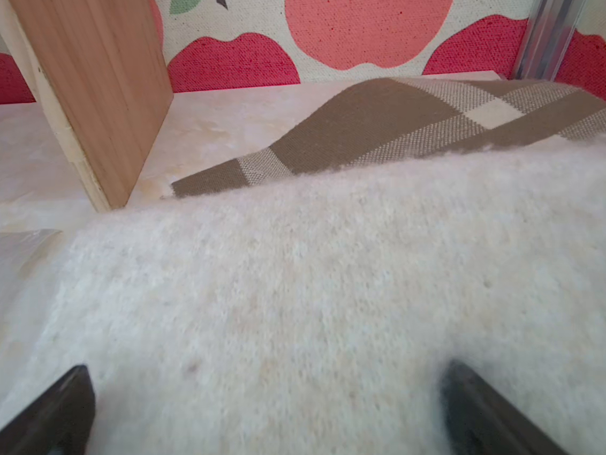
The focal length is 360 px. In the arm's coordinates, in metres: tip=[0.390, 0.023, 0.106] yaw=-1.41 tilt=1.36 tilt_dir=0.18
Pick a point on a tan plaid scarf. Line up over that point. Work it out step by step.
Tan plaid scarf: at (391, 119)
Going straight down, the gripper lands at: (264, 393)
Gap right in the image: about 0.089 m
Gap up in the image: about 0.191 m
Image right, in the arm's axes = (cos(yaw), sin(yaw)) = (cos(-1.41), sin(-1.41)) = (0.160, -0.987)
Image up, in the arm's axes = (-sin(yaw), cos(yaw)) = (0.987, 0.160)
Move = gap right * image right + gap up * image up = 0.089 * (0.160, -0.987) + 0.191 * (0.987, 0.160) = (0.203, -0.057) m
Target = tip + move = (0.390, 0.023) + (0.203, -0.057) = (0.593, -0.034) m
Distance to move = sqrt(0.203^2 + (-0.057)^2) = 0.211 m
Already lined up (within 0.02 m)? 0.211 >= 0.02, so no
